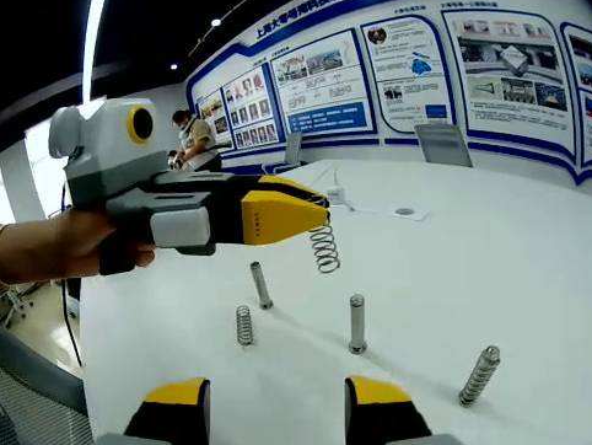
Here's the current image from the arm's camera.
**Question:** Do you think the point at 278,90 or the point at 208,181 is closer to the camera?
**Answer:** point at 208,181

**Question:** What's the camera depth reading for the point at 321,66? Use m.
**Answer:** 2.30

**Question:** From where this photo was taken, how far away is the point at 224,242? Use m.
**Answer:** 0.14

**Question:** How far into the scene is the point at 211,417, counting from the camera? Use m.
**Answer:** 0.16

**Question:** What's the distance to the point at 315,85 from the camera position? Use m.
**Answer:** 2.46

**Question:** Please report the distance between the lens and the point at 355,85. Use m.
**Answer:** 2.16

**Question:** What's the 3D distance the point at 321,66 to the point at 211,417? Use m.
**Answer:** 2.80

